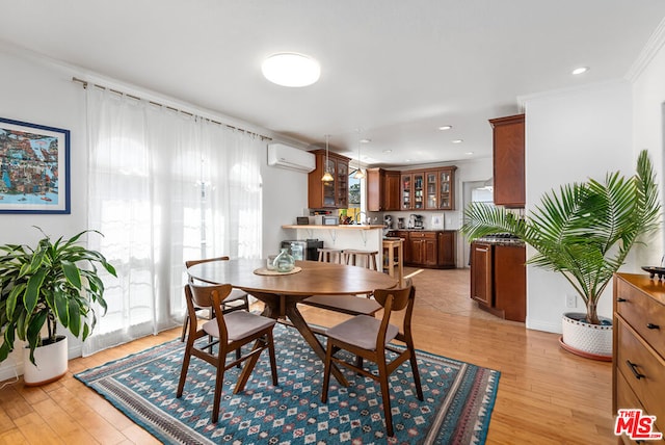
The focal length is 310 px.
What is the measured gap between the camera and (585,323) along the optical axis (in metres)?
2.53

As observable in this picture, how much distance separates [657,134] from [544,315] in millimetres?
1798

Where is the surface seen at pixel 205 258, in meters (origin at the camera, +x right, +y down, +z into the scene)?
(-1.46, 0.41, 3.51)

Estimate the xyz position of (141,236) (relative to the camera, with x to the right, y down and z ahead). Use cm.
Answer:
(-182, 13, 292)

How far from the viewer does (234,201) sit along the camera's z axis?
3826 millimetres

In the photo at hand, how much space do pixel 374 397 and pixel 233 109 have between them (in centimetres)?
319

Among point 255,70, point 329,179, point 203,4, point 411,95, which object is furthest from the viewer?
point 329,179

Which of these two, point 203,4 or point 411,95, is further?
point 411,95

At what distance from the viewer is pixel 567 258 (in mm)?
2529

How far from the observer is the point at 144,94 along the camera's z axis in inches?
115

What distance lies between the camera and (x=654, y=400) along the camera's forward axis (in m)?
1.15

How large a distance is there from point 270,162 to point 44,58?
2.46 m

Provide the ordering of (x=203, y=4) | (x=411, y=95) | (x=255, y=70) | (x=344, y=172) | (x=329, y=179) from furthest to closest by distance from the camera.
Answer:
1. (x=344, y=172)
2. (x=329, y=179)
3. (x=411, y=95)
4. (x=255, y=70)
5. (x=203, y=4)

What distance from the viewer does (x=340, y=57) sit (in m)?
2.35

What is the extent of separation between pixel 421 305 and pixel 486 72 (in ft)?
9.14

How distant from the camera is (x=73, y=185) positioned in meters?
2.54

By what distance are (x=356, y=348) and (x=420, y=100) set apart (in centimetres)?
263

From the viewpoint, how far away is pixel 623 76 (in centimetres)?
264

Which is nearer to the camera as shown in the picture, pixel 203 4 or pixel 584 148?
pixel 203 4

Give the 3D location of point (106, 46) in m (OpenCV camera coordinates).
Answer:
(-1.61, -1.26, 2.18)

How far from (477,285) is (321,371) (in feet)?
8.21

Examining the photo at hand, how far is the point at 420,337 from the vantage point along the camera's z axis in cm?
295

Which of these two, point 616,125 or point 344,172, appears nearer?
point 616,125
